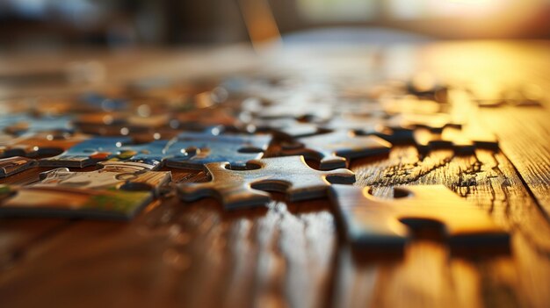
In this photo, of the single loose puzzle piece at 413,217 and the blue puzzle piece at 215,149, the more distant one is the blue puzzle piece.
